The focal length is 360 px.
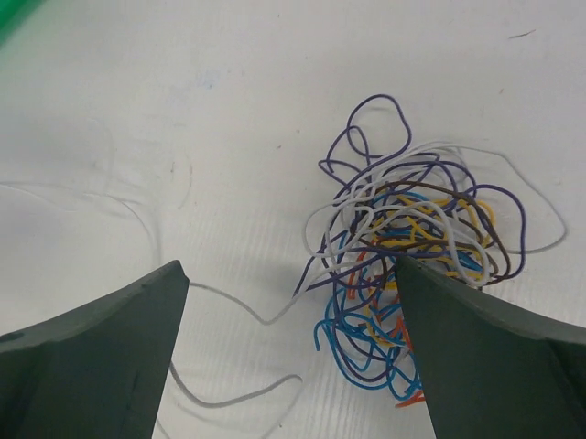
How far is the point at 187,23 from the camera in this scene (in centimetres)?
28.7

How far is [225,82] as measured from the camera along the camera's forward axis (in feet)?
0.88

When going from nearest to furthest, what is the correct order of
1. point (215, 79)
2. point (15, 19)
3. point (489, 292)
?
point (489, 292) < point (215, 79) < point (15, 19)

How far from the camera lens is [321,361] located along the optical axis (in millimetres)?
217

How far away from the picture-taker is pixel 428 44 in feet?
0.74

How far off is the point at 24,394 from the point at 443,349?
101 mm

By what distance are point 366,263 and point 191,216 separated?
13.2cm

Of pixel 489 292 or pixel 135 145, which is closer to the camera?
pixel 489 292

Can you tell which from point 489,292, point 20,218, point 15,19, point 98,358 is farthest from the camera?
point 15,19

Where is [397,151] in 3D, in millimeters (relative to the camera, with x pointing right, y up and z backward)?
(65, 46, -223)

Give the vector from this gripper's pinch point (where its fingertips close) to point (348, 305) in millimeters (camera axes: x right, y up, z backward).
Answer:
(34, -31, -62)

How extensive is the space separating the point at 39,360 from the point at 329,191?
187mm

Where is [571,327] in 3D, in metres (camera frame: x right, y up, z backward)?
(0.061, -0.023, -0.078)

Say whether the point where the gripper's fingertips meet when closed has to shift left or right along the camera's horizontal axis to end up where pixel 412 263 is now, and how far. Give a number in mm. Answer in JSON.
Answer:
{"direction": "right", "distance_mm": 46}

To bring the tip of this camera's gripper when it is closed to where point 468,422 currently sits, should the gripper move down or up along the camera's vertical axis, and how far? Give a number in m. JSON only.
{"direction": "down", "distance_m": 0.033}

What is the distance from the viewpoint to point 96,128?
299 mm

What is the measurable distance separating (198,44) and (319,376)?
0.854 feet

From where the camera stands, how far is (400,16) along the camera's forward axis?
0.23m

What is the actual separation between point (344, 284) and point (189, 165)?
0.15 metres

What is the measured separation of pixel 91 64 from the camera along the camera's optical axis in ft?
1.02

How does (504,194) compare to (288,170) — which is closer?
(504,194)

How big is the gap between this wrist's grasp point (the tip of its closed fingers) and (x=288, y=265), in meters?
0.08

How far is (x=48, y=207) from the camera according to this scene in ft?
0.99

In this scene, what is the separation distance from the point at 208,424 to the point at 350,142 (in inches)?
8.17

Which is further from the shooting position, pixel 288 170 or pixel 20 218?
pixel 20 218

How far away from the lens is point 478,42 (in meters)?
0.22

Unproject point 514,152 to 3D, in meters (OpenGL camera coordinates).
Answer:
(0.126, 0.041, -0.203)
